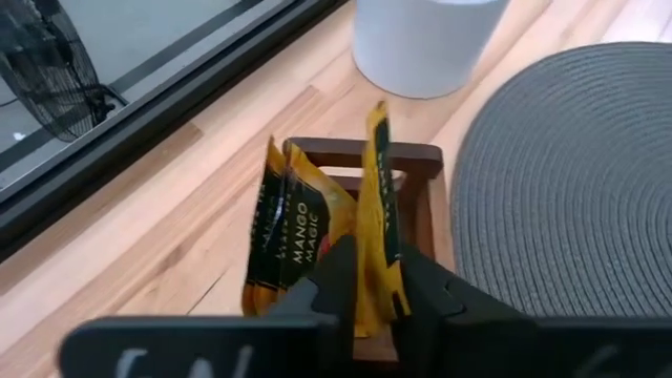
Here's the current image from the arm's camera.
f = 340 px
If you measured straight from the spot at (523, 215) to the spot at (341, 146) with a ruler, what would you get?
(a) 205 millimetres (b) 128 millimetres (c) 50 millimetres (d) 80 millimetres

(b)

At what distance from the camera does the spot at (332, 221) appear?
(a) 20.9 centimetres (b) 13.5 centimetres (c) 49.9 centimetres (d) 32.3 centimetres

(b)

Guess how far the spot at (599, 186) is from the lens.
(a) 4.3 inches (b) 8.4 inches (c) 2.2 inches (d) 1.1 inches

(b)

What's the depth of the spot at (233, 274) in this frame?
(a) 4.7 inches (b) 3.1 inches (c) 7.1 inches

(c)

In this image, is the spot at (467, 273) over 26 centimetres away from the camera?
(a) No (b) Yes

(a)

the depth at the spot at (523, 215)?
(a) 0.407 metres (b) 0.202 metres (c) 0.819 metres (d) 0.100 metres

(b)

